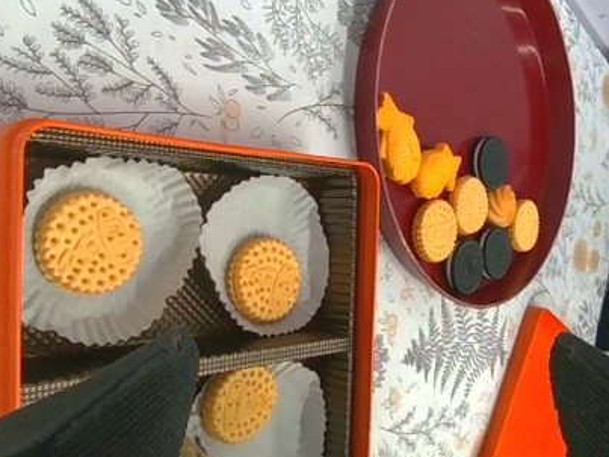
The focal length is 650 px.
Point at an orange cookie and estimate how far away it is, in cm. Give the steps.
Position in the image: (88, 242)
Edge pixels: (41, 219), (136, 267)
Span in the image = √((136 - 41)² + (267 - 219)²) = 106 px
Actual span ≈ 4.7 cm
Distance from the camera = focal length × actual span / span in the image = 650 × 4.7 / 106 = 28.8 cm
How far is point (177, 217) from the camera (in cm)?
32.6
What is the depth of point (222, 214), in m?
0.353
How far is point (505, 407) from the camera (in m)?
0.613
